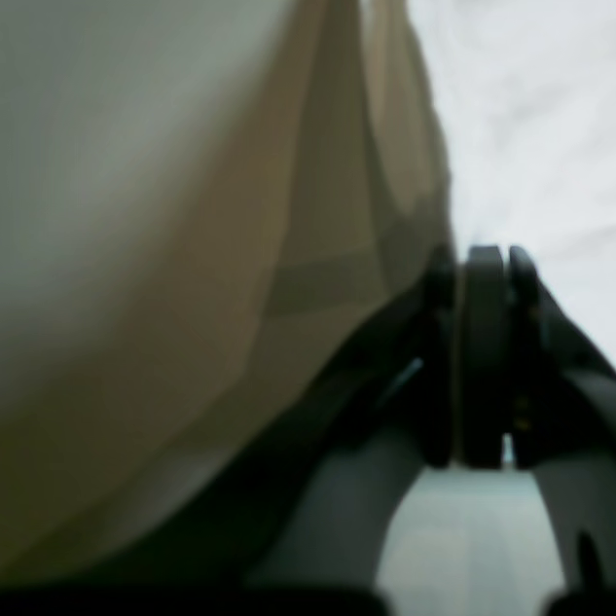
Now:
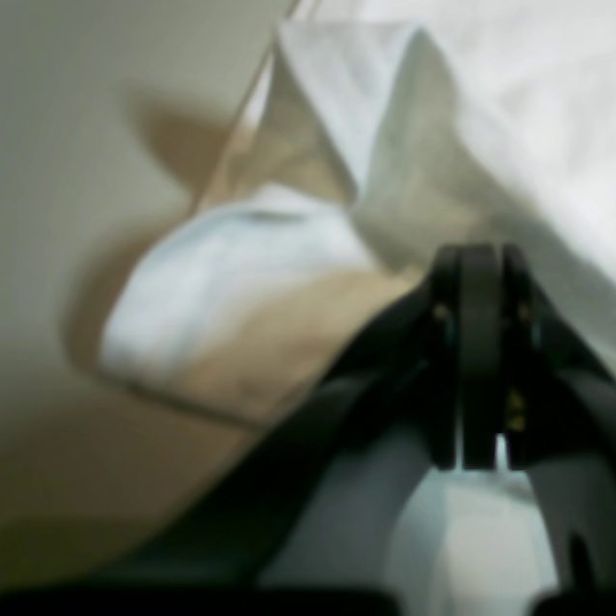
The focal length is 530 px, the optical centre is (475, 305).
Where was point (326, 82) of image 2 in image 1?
out of view
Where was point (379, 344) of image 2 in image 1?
on the gripper
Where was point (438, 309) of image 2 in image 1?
on the gripper
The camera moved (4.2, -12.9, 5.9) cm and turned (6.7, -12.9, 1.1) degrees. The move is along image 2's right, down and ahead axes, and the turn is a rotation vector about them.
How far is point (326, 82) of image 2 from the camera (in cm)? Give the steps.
Same point in image 1: out of view, so can't triangulate
Estimated depth ≈ 14.8 cm
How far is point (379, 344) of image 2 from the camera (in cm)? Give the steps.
Same point in image 1: it moves with the camera, so can't triangulate
Estimated depth ≈ 9.0 cm
